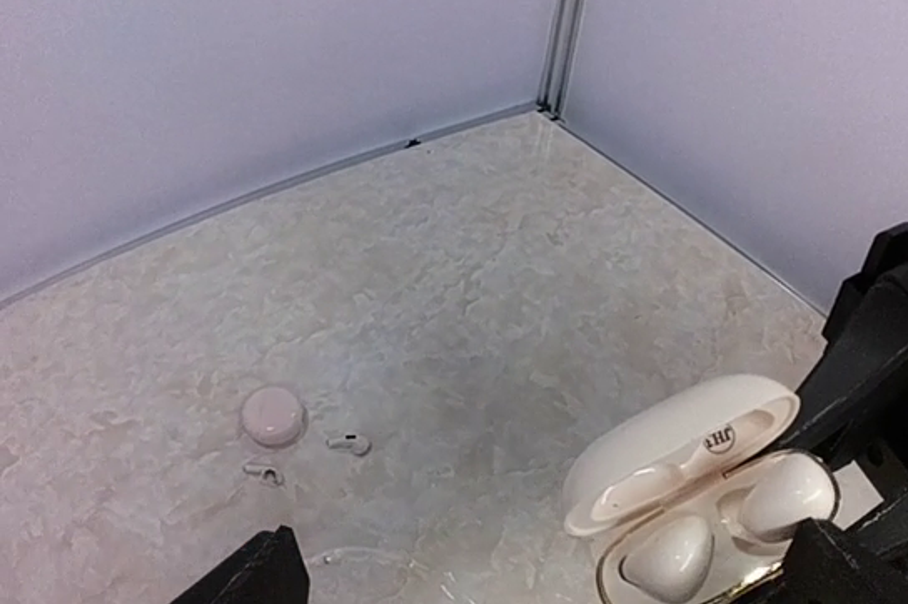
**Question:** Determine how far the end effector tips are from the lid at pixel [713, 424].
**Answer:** Distance from the claw tips to the lid at pixel [713, 424] is estimated at 40 mm.

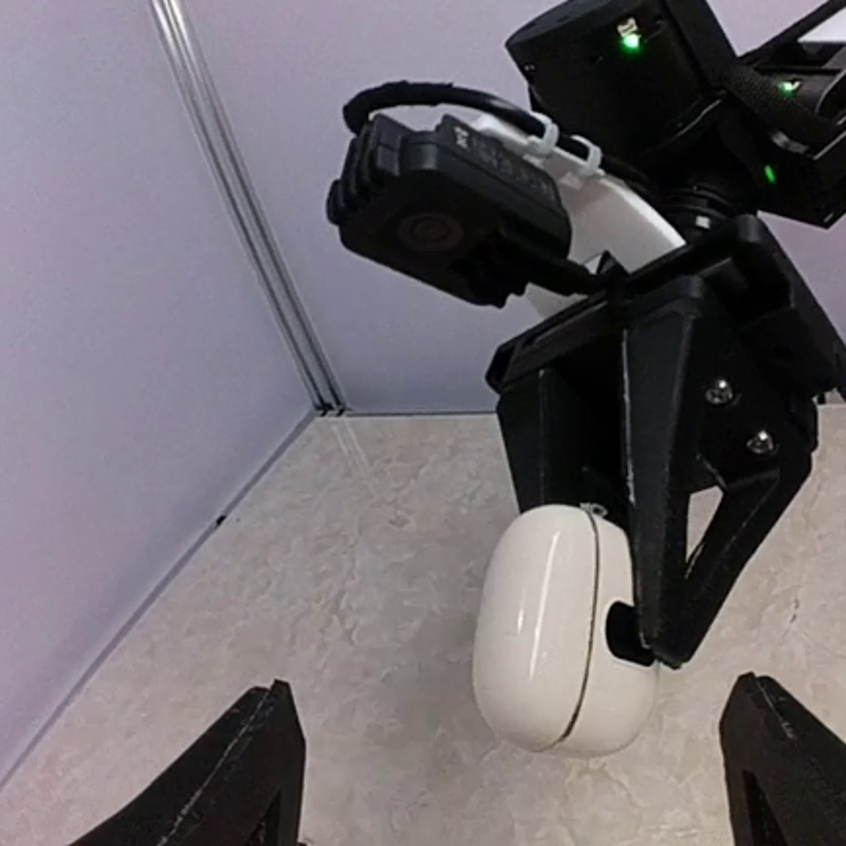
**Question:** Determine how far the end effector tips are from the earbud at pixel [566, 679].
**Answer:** Distance from the claw tips to the earbud at pixel [566, 679] is estimated at 32 mm.

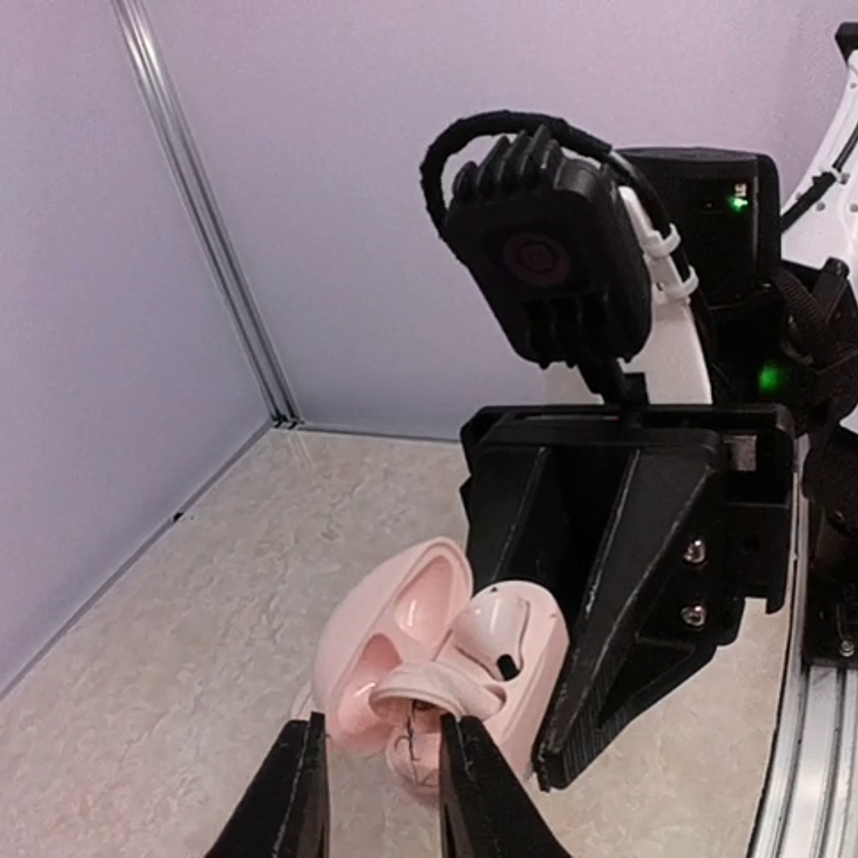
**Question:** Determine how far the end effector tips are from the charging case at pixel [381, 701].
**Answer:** Distance from the claw tips to the charging case at pixel [381, 701] is estimated at 11 mm.

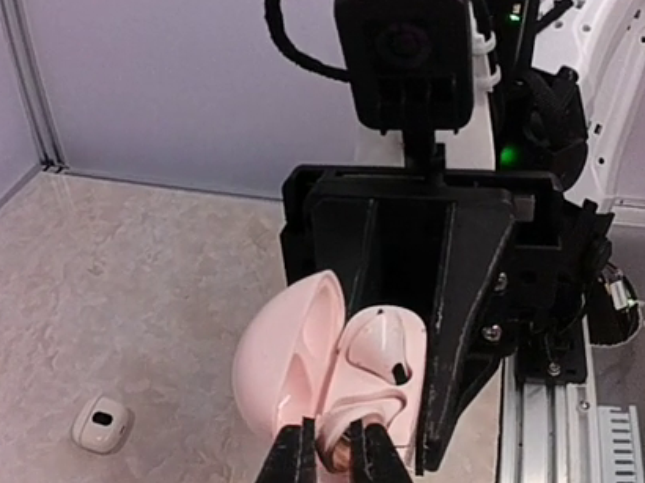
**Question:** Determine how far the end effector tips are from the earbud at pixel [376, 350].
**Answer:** Distance from the claw tips to the earbud at pixel [376, 350] is estimated at 29 mm.

